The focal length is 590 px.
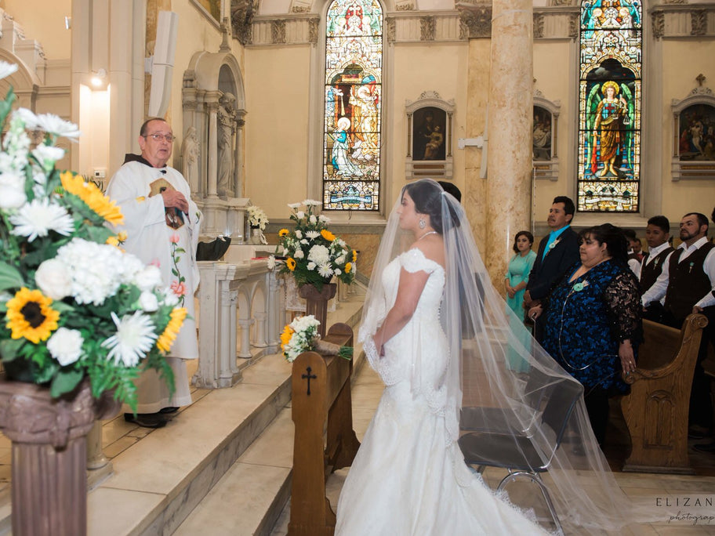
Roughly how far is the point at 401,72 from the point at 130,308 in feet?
41.2

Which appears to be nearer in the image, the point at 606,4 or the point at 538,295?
the point at 538,295

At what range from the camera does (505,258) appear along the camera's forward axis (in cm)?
833

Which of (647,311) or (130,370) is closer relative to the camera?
(130,370)

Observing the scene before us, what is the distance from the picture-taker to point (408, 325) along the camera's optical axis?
10.1 ft

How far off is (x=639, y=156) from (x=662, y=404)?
10.1 m

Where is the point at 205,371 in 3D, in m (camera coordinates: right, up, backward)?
(-1.20, -0.82, -4.65)

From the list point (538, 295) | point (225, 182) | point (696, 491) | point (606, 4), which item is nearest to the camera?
point (696, 491)

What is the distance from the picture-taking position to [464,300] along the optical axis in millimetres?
3253

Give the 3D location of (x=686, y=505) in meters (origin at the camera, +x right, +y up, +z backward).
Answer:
(2.06, -1.48, -3.72)

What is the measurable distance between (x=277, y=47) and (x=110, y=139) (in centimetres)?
715

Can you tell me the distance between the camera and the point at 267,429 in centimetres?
451

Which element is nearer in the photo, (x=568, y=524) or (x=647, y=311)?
(x=568, y=524)

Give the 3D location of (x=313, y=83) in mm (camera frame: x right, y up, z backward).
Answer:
(-988, 4188, -13404)

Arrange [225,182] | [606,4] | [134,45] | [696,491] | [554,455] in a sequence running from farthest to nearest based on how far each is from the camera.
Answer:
[606,4] → [225,182] → [134,45] → [696,491] → [554,455]

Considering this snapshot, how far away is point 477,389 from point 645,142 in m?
11.5

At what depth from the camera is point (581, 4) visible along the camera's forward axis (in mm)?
12826

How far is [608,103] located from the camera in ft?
42.6

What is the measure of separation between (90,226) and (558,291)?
3.69 meters

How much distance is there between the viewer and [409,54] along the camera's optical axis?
1302 centimetres

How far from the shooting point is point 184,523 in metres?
2.98

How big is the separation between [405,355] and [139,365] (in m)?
1.78

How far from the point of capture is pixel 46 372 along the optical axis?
133 centimetres
